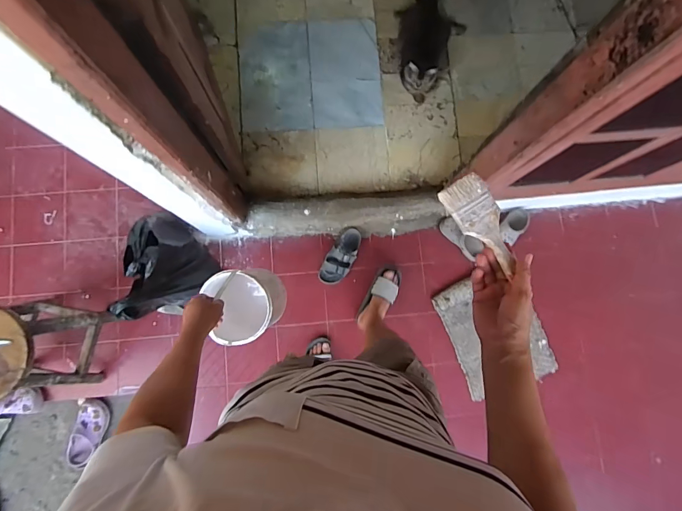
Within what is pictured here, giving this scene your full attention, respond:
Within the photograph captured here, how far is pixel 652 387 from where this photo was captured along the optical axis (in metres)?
1.576

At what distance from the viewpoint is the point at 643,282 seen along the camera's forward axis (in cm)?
160.3

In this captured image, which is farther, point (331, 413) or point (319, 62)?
point (319, 62)

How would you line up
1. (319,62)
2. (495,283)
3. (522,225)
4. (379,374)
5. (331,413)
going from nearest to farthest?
(331,413)
(379,374)
(495,283)
(522,225)
(319,62)

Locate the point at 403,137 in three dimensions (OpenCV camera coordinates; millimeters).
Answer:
(265, -500, 1570)

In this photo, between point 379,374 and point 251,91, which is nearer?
point 379,374

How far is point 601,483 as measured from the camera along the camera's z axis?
4.923 ft

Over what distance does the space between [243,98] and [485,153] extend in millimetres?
1035

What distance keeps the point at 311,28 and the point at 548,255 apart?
1.468 meters

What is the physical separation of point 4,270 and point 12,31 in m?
1.608

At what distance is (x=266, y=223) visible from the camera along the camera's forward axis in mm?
1468

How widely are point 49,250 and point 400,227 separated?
1487 millimetres

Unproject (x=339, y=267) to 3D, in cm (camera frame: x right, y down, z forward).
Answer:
(-0.6, 5.0, 147.9)

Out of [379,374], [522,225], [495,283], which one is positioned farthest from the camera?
[522,225]

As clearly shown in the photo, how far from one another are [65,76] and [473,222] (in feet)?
1.915

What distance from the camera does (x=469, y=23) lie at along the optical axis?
1653 mm

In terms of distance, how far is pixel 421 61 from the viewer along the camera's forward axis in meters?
1.478

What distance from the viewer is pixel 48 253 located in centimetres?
157.4

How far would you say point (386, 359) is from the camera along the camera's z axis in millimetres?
869

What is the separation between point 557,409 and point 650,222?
0.924 meters

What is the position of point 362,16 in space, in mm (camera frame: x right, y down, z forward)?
(96, -1069, 1656)

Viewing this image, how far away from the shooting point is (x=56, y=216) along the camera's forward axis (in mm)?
1557
